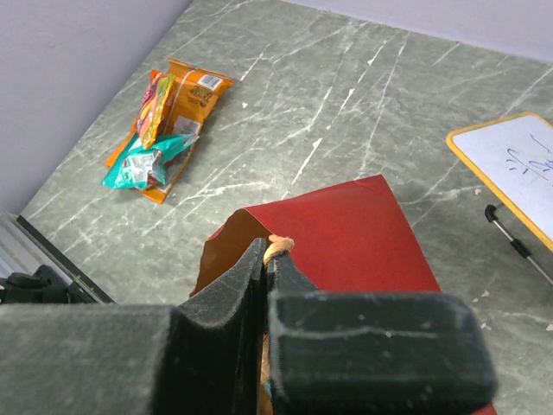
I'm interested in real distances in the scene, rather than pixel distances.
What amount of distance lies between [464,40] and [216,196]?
0.519 metres

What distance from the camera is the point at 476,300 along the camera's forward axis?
44.6 cm

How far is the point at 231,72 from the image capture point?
0.713 metres

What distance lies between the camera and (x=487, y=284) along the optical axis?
0.449 meters

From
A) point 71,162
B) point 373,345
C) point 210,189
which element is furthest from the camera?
point 71,162

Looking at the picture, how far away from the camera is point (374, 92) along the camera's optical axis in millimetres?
604

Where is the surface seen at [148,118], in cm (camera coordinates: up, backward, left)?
(15.4, -59.9, 23.9)

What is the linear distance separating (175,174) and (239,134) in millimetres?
143

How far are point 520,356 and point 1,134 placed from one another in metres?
0.943

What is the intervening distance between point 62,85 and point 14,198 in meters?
0.269

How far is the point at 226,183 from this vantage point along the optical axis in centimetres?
61.3

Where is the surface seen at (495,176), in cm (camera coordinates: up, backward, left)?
(3.1, -36.8, -23.3)

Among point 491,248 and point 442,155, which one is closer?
point 491,248

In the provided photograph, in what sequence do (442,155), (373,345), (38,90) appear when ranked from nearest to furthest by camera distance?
(373,345) → (442,155) → (38,90)

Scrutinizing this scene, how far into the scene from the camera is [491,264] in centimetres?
45.7

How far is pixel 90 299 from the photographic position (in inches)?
23.36

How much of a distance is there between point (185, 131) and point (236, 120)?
0.326ft

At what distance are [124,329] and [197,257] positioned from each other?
0.556 metres

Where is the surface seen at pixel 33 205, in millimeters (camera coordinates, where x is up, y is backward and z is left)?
(-1, -724, 538)

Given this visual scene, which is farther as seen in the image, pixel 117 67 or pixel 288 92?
pixel 117 67

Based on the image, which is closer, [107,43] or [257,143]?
[257,143]

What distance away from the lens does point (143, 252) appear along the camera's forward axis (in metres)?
0.607

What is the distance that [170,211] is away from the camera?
62.4 centimetres
